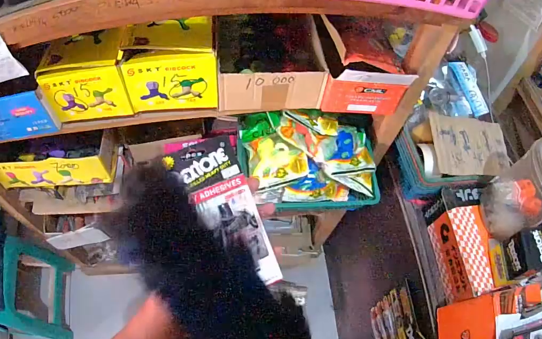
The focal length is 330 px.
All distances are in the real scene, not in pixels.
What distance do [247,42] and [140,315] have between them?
1.811 feet

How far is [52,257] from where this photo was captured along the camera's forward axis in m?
1.09

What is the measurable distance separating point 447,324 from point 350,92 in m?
0.50

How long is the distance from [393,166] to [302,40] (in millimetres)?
377

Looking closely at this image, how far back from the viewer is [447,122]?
0.64m

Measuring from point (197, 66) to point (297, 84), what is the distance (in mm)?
172

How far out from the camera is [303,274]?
1307 mm

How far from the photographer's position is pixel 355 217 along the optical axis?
107.9 centimetres

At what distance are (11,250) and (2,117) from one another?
689mm

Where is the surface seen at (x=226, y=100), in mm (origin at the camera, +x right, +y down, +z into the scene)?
(-77, -120, 560)

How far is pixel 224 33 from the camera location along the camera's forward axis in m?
0.67

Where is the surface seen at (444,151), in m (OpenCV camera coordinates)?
(0.363, -0.040, 0.619)

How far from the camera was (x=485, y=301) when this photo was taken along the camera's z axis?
1.639 ft

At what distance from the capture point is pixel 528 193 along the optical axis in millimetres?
543

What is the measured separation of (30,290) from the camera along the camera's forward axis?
101.9 centimetres

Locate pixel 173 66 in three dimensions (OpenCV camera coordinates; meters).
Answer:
(-0.150, -0.161, 0.477)

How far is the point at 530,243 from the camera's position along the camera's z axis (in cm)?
47.9
